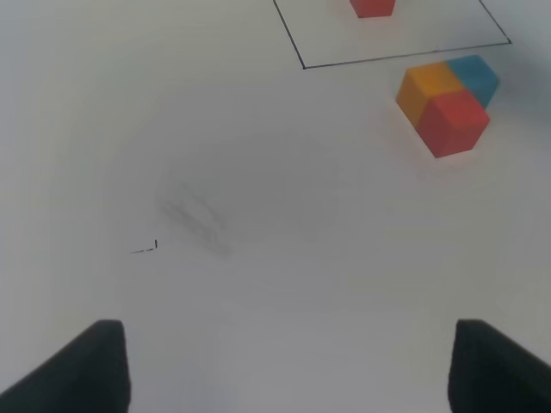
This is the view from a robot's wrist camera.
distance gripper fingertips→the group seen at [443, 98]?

362 mm

